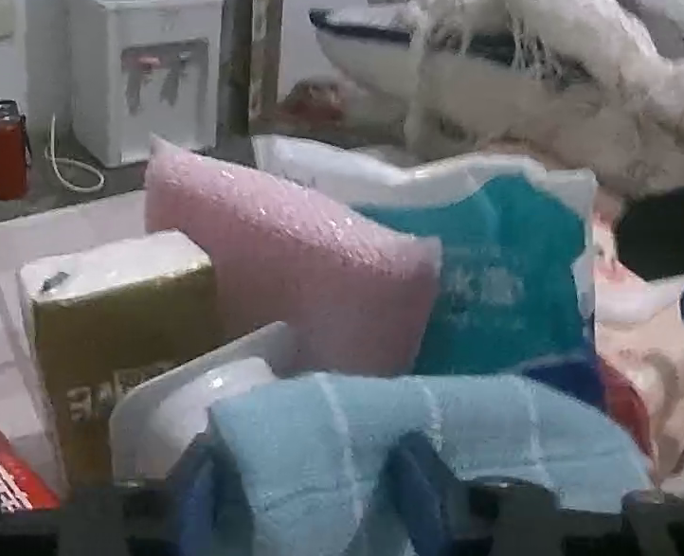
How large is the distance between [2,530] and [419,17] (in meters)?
0.427

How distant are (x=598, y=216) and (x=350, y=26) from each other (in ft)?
0.825

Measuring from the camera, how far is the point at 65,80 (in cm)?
150.8

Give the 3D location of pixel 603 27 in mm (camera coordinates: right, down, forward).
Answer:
(135, -128, 336)

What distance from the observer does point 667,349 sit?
0.246 m

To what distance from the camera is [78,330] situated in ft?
0.581

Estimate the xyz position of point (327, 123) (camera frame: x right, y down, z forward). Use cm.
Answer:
(-3.5, -38.8, 177.4)

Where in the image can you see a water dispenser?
(151, 38)

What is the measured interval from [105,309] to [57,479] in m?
0.084

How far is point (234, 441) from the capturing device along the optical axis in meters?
0.125

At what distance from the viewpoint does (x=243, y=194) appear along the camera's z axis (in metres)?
0.204

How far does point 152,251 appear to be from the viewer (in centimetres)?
19.2

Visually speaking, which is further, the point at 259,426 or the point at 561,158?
the point at 561,158

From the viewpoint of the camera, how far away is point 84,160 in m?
1.471

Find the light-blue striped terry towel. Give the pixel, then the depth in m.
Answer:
(318, 484), 0.127 m

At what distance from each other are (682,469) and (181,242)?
207 mm

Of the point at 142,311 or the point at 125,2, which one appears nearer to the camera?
the point at 142,311

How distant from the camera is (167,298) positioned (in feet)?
0.612

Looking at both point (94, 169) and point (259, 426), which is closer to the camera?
point (259, 426)
